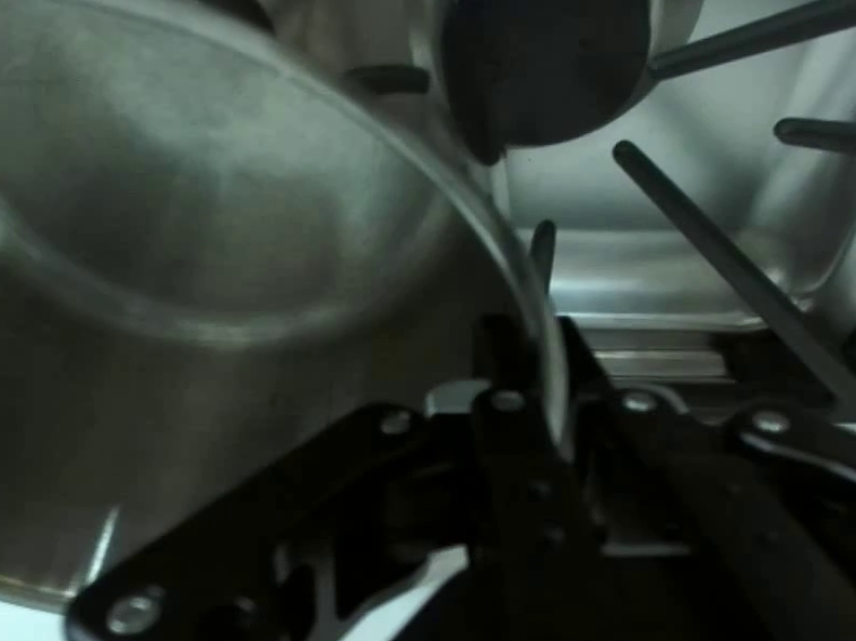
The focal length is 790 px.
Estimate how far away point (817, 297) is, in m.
0.32
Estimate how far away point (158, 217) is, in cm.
22.4
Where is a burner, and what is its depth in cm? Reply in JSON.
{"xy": [547, 22], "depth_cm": 24.5}
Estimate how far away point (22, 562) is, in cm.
20.1
